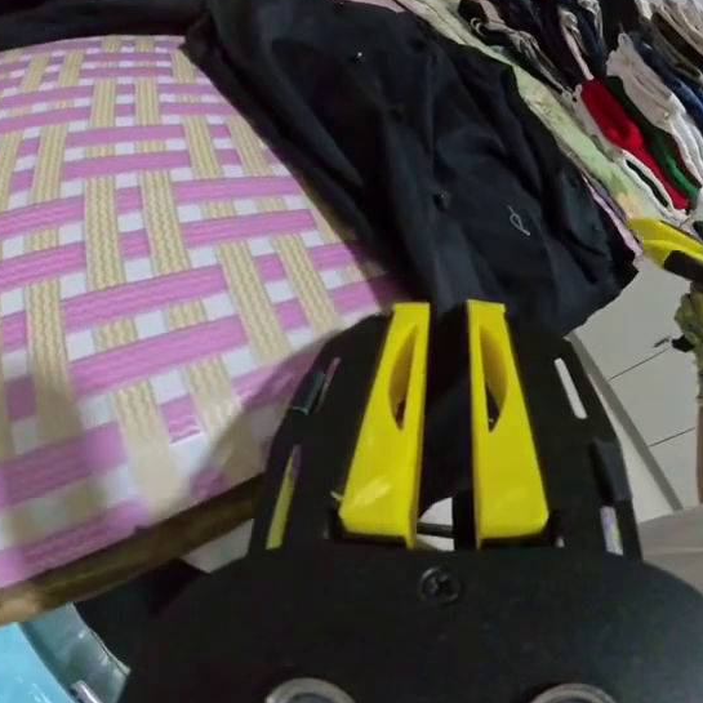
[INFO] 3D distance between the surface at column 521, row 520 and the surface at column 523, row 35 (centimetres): 99.6
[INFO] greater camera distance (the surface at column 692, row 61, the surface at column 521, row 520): surface at column 692, row 61
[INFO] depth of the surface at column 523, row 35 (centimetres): 58.0
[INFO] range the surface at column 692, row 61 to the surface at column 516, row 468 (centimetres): 80.1
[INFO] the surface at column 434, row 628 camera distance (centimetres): 4.5
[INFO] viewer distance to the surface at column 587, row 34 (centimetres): 55.0
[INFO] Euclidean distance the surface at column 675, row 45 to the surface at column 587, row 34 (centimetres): 33.6
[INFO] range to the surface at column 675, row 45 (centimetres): 31.9
